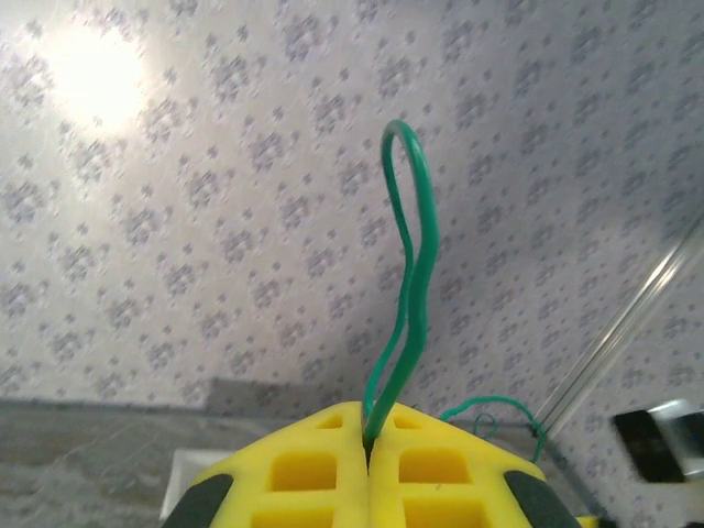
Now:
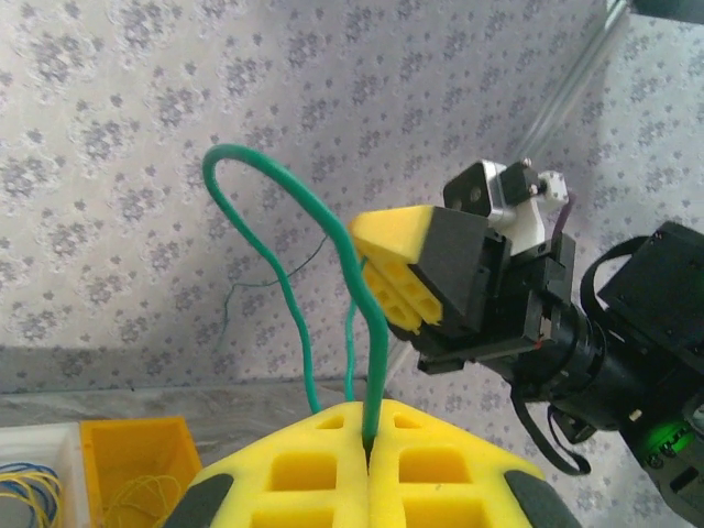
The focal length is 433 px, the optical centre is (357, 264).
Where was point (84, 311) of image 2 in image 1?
[275, 353]
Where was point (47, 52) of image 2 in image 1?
[260, 149]
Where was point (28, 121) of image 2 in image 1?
[243, 203]
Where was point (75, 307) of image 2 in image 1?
[269, 349]
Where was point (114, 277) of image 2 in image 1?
[299, 325]
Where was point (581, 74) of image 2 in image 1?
out of view
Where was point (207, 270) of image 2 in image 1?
[376, 318]
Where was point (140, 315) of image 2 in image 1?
[318, 356]
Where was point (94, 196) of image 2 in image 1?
[287, 258]
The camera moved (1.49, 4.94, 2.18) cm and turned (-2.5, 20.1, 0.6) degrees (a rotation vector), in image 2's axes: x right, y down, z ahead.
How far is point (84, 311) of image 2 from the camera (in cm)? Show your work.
Same point in image 1: (275, 353)
Lens distortion: small
Corrected for the turn = (275, 353) rotated by (2.5, -20.1, -0.6) degrees = (101, 346)
Shift in y = 346 - 311 = 35 px
Pixels from centre = 346 - 264 = 82 px
Depth = (focal length * move down - pixels from centre * move ahead) / shift = (433 * 4.94 - 82 * 2.18) / 35 = (2139.02 - 178.76) / 35 = 1960.26 / 35 = 56.0 cm
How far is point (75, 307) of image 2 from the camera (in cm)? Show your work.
Same point in image 1: (269, 349)
Lens distortion: small
Corrected for the turn = (269, 349) rotated by (2.5, -20.1, -0.6) degrees = (93, 342)
Shift in y = 342 - 307 = 35 px
Pixels from centre = 342 - 264 = 78 px
Depth = (focal length * move down - pixels from centre * move ahead) / shift = (433 * 4.94 - 78 * 2.18) / 35 = (2139.02 - 170.04) / 35 = 1968.98 / 35 = 56.3 cm
